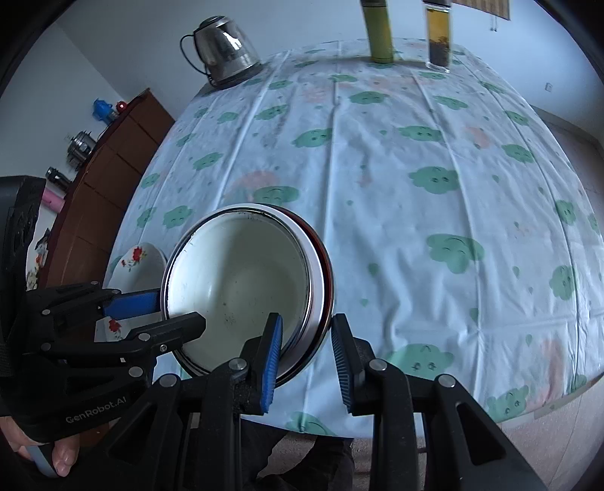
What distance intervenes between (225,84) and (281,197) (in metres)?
0.536

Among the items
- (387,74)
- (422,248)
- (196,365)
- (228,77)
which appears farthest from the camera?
(228,77)

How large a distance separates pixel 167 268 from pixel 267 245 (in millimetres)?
76

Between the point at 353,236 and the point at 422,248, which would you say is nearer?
the point at 422,248

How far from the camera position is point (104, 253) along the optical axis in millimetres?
1388

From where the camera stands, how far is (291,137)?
0.335 metres

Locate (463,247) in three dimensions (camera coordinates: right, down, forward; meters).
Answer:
(0.170, -0.014, 0.206)

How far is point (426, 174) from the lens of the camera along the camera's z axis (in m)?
0.248

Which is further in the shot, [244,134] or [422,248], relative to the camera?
[244,134]

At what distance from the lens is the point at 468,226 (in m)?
0.211

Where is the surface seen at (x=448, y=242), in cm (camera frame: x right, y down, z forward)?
(15.4, -1.8, 21.3)

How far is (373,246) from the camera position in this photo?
0.235 m

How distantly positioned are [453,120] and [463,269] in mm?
261

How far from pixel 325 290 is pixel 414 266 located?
139 millimetres

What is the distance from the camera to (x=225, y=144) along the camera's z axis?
0.383 meters

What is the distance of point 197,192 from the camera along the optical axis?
1.152ft

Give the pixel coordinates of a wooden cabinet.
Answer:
(110, 170)

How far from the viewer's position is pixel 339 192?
0.272 m
